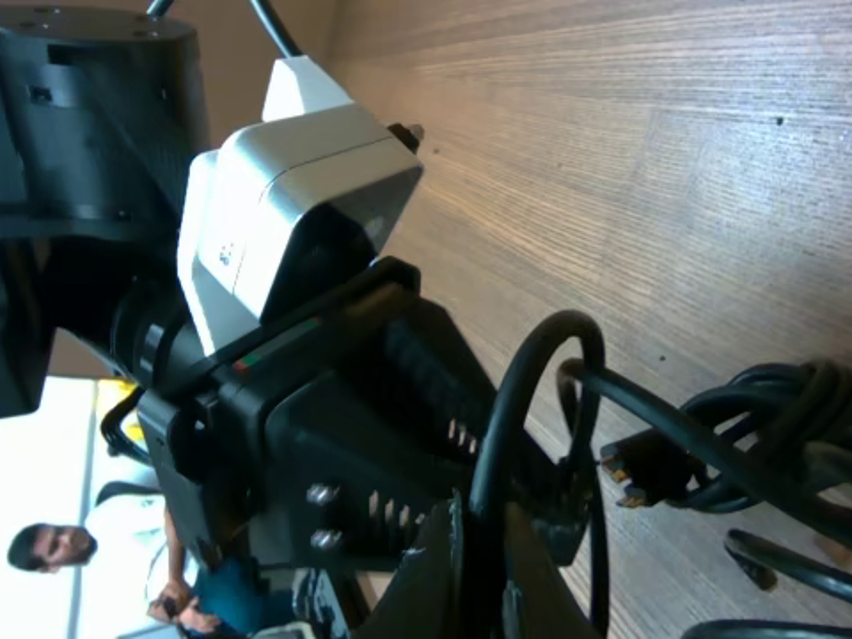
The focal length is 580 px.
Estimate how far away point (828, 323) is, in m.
0.21
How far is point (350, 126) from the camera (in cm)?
13.0
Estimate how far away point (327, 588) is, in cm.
52.3
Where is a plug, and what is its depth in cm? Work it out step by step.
Pixel: (648, 462)
Endpoints: (640, 434), (665, 499)
Apparent span = sqrt((665 - 640)**2 + (499 - 434)**2) = 70 px
Real span ~ 2.5 cm
Depth = focal length * real span / apparent span = 580 * 2.5 / 70 = 20.7 cm
